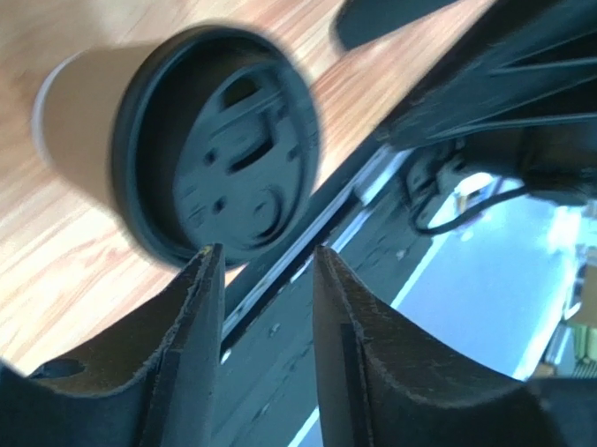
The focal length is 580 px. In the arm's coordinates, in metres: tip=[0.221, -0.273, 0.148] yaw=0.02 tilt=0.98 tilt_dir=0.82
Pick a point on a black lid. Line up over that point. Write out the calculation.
Black lid: pixel (214, 167)
Going straight down, the gripper lands at: (165, 223)
Offset right in the image ~ 0.014 m
Offset up in the image ~ 0.017 m
Image right, in the arm's axes = (cos(yaw), sin(yaw)) = (cos(0.02), sin(0.02)) = (1.000, 0.020)
Image up, in the arm's axes = (-sin(yaw), cos(yaw)) = (-0.020, 1.000)
Move = offset right * image right + offset up * image up = 0.014 * (1.000, 0.020) + 0.017 * (-0.020, 1.000) = (0.014, 0.017) m
Goal = tip + move = (0.221, -0.273) + (0.014, 0.017) = (0.235, -0.256) m
Distance to move = sqrt(0.014**2 + 0.017**2) = 0.022 m
Lined up before moving (within 0.02 m)? 0.022 >= 0.02, so no
